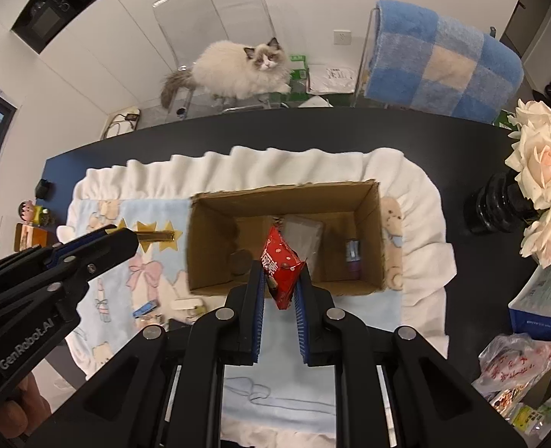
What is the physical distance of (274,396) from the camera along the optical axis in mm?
310

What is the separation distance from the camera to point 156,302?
0.376 meters

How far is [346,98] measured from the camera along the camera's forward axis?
1.041 m

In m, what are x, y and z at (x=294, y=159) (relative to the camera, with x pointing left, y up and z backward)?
(-0.031, 0.103, -0.370)

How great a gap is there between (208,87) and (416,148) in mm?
766

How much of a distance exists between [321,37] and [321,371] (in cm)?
127.3

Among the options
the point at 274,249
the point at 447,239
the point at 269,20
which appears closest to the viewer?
the point at 274,249

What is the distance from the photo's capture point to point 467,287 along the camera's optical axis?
0.286 m

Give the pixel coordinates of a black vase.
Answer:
(498, 206)

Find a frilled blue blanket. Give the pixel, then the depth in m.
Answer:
[313, 395], 0.300 m

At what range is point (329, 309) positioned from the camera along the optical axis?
8.2 centimetres

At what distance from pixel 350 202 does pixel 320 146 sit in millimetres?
139

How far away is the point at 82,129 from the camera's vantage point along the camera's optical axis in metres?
1.315

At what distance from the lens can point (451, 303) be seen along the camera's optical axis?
0.288 m

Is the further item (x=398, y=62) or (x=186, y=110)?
(x=186, y=110)

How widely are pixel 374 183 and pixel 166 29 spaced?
1.017 m

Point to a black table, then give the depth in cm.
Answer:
(313,134), 38.3 cm

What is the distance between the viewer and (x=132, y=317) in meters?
0.380

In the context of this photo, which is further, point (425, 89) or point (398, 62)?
point (425, 89)

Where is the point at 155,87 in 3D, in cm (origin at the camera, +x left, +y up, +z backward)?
(82.2, 91.1, -125.0)
